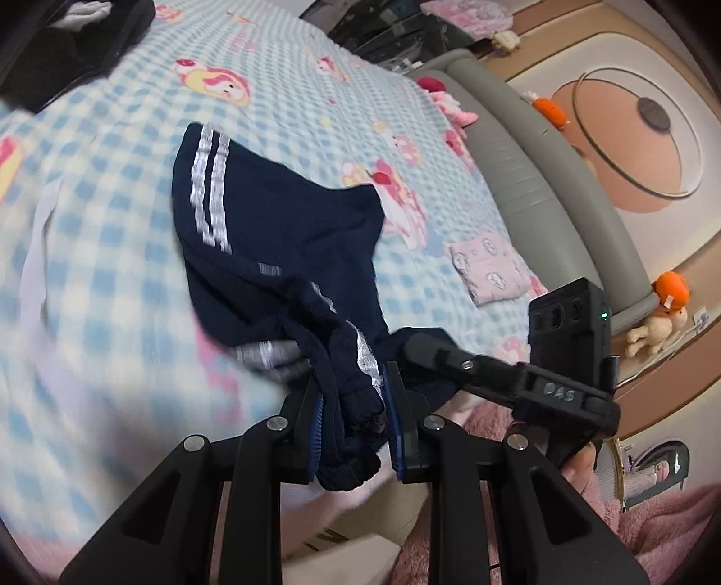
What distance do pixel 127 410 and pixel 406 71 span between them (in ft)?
5.64

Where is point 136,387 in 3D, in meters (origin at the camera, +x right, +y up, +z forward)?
(-0.092, -0.038, 0.087)

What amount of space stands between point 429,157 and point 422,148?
3.7 cm

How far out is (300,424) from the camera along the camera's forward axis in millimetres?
78

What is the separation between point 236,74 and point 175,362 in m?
0.39

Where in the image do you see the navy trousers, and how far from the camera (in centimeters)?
[288, 243], 19.8 centimeters

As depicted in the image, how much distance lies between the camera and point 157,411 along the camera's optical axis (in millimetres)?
90

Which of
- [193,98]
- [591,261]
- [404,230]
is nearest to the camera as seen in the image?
[193,98]

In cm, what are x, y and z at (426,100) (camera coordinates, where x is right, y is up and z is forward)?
(26.8, 73.3, 80.6)

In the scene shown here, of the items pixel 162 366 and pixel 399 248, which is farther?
pixel 399 248

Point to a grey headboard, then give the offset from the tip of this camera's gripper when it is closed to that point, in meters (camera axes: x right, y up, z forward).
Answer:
(540, 179), offset (0.698, 0.480, 0.663)

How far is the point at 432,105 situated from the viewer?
796 millimetres

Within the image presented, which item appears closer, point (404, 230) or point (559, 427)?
point (559, 427)

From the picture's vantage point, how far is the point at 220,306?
0.440 feet

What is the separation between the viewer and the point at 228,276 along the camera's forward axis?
5.30 inches

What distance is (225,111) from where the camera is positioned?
20.8 centimetres

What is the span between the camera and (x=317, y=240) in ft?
0.72

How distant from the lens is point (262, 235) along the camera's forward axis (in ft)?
0.60

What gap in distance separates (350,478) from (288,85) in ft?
1.75
